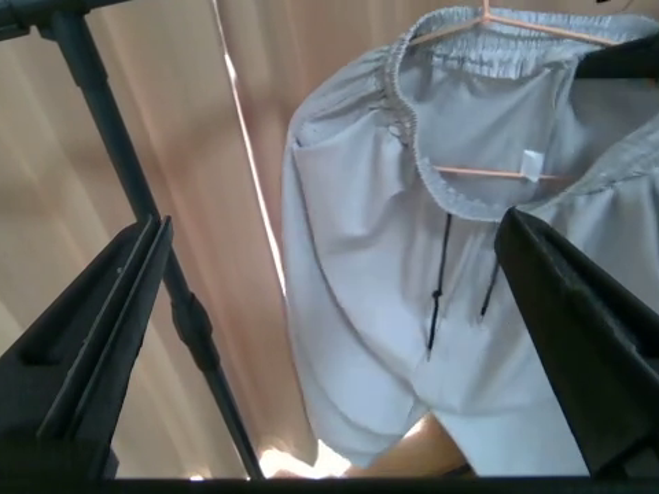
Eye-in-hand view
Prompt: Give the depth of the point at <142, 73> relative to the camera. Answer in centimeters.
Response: 51.8

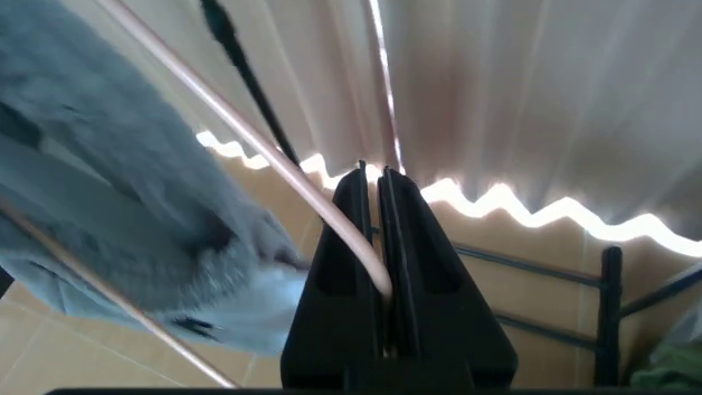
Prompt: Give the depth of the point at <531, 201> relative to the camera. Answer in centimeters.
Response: 104.3

